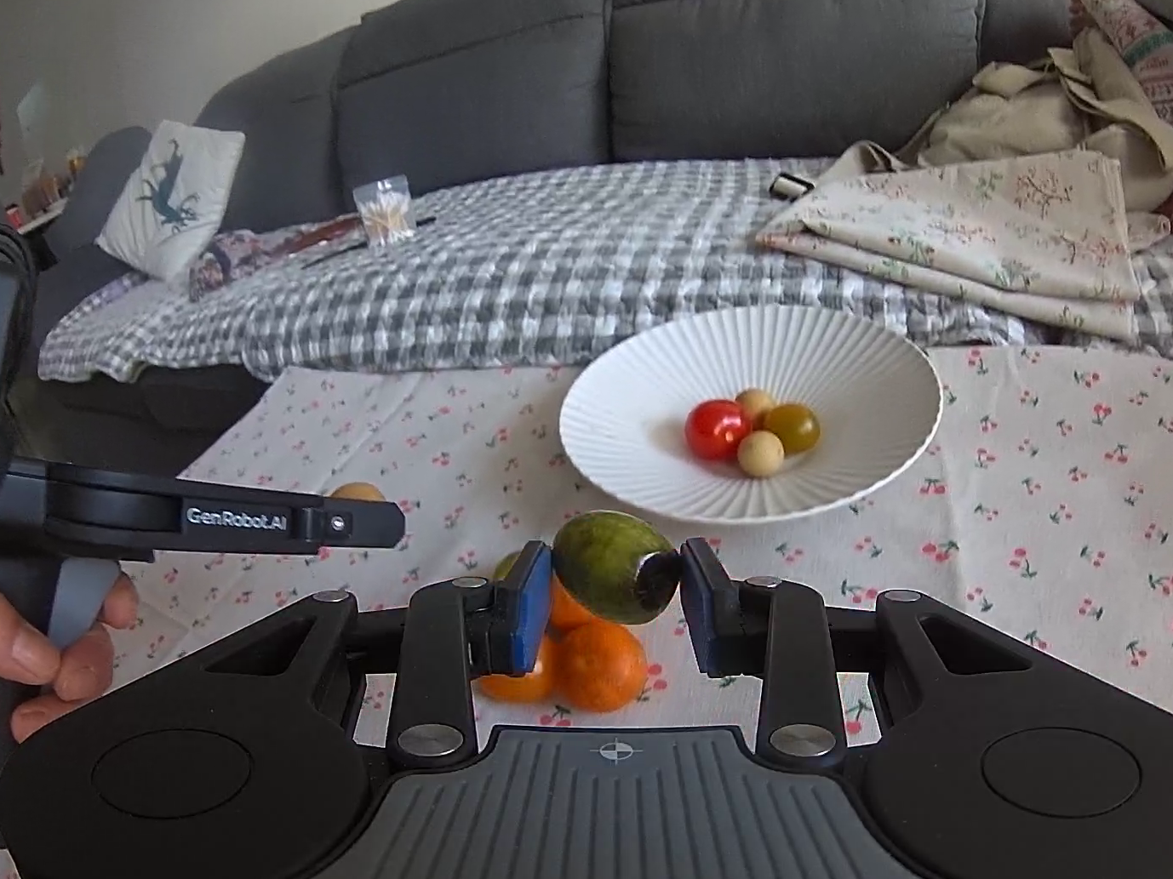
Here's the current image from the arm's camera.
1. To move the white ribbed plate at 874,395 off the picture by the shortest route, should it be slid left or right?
right
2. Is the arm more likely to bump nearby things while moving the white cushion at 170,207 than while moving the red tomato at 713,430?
yes
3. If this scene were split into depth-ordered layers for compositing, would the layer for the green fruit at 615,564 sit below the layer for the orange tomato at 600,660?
no
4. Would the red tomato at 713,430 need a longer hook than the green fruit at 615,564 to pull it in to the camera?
yes
